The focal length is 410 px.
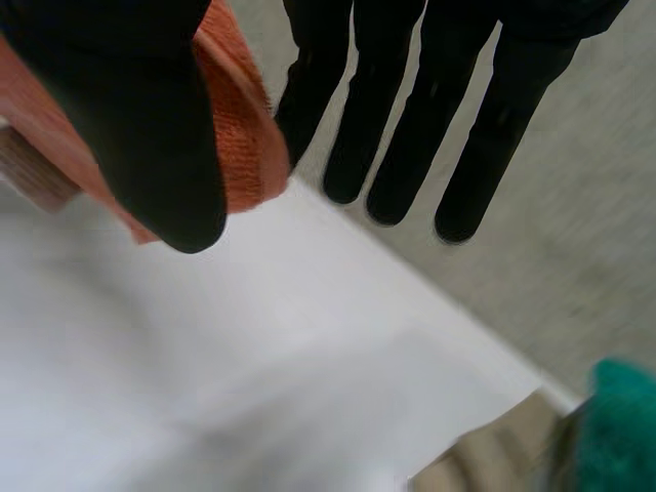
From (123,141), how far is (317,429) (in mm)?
287

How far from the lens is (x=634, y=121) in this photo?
522mm

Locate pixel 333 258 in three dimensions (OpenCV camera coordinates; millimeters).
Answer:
(14, 24, 610)

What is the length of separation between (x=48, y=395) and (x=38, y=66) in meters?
0.226

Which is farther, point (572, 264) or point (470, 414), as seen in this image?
point (572, 264)

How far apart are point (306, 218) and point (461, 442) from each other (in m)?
0.461

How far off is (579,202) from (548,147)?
0.089 m

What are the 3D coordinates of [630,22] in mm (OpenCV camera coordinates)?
(395, -284, 516)

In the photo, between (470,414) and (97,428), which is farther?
(470,414)

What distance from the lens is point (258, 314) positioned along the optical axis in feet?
1.272

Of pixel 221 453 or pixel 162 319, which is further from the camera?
pixel 162 319

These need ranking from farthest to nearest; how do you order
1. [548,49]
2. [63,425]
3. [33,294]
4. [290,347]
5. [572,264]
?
[572,264] > [290,347] > [33,294] > [63,425] > [548,49]

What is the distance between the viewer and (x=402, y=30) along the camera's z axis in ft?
0.418

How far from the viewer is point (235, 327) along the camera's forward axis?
0.353m

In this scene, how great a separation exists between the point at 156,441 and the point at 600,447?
25.4cm

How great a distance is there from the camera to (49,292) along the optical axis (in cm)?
27.7

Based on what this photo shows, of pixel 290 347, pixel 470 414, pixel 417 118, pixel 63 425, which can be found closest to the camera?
pixel 417 118

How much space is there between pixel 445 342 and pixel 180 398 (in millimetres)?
421

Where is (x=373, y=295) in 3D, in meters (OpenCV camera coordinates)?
(0.070, 0.075, 0.577)

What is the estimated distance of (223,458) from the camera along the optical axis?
245 mm

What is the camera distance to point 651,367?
1.738 feet

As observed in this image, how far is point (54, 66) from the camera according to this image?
57mm

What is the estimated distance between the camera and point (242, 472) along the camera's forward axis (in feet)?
0.801
